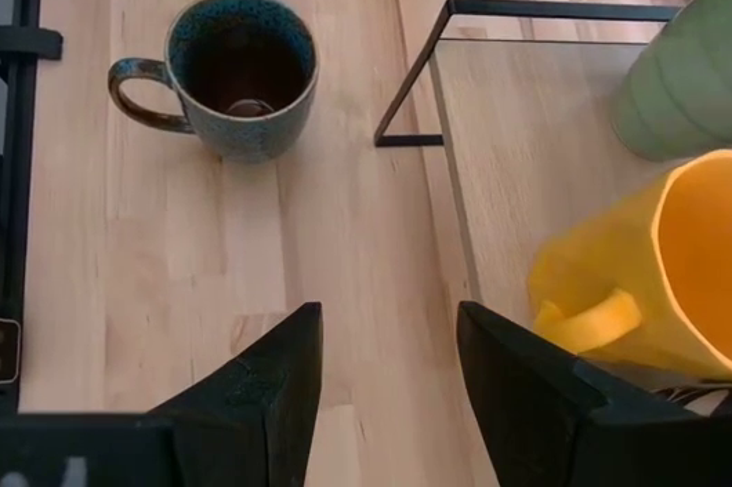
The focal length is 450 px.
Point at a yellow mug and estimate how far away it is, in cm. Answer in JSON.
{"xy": [665, 282], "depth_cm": 15.6}
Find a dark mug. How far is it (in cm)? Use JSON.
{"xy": [238, 71], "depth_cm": 36.0}
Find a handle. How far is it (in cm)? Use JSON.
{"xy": [133, 66], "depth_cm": 29.0}
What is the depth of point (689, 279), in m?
0.223
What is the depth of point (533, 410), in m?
0.070
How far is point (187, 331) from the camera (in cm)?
35.0
